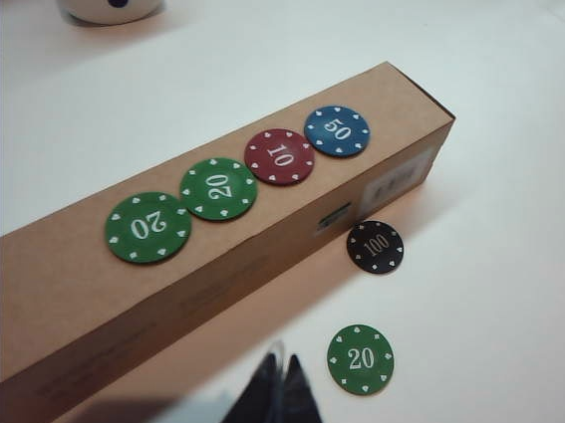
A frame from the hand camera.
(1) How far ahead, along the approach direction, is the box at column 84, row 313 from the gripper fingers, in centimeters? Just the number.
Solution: 7.8
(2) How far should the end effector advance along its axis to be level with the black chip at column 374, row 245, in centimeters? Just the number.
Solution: 18.4
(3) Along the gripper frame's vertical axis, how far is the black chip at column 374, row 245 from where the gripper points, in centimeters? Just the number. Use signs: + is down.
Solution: 9.9
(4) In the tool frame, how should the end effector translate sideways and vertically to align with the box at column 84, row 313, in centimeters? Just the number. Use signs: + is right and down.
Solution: (-9.3, 5.9)
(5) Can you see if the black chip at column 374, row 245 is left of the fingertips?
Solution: No.
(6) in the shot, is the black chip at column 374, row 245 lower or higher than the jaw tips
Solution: Higher.
